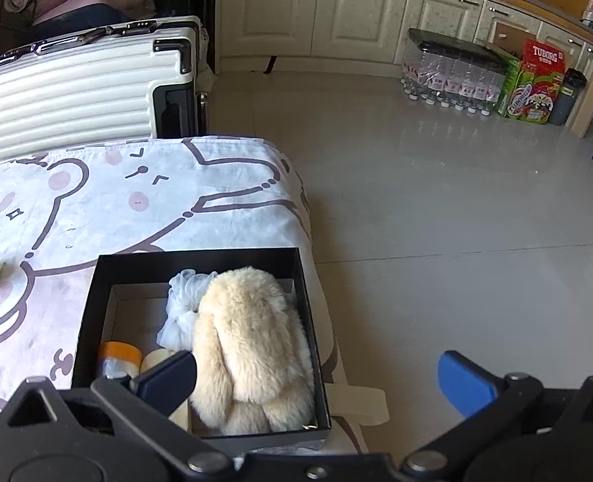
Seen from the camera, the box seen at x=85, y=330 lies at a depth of 11.0 inches.
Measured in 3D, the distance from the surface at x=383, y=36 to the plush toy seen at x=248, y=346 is 56.3 inches.
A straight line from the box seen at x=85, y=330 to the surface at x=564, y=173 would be 56.5 inches long.
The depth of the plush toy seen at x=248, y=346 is 10.9 inches.
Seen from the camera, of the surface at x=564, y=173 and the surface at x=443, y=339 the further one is the surface at x=564, y=173.
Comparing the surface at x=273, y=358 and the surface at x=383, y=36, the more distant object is the surface at x=383, y=36.
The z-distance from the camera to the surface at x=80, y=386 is 9.7 inches.
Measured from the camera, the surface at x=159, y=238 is 17.8 inches away.
